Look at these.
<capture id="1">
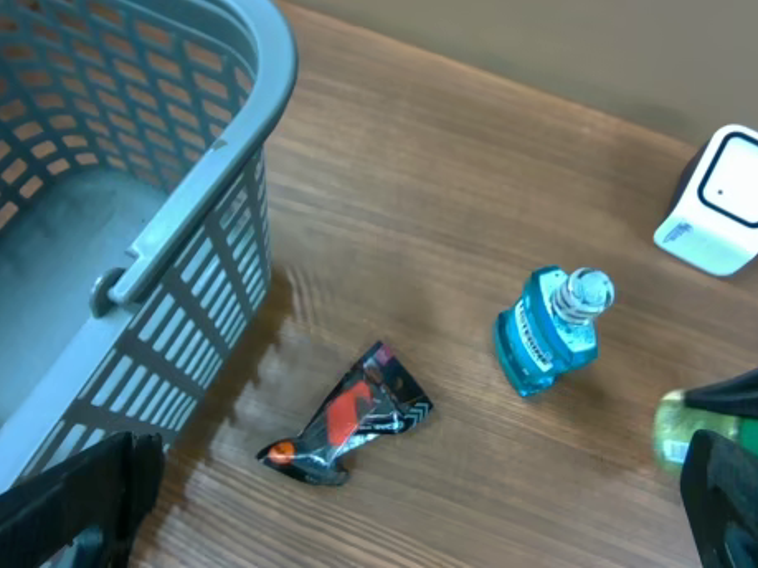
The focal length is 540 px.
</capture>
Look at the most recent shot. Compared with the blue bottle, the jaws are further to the left in the image.
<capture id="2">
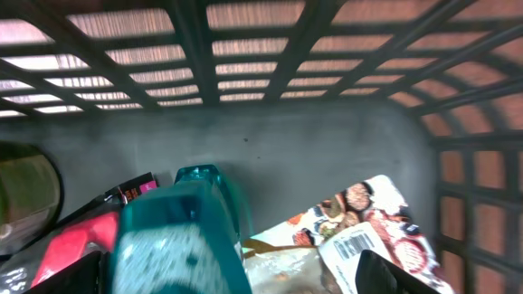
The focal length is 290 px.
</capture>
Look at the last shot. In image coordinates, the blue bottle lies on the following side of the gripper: left.
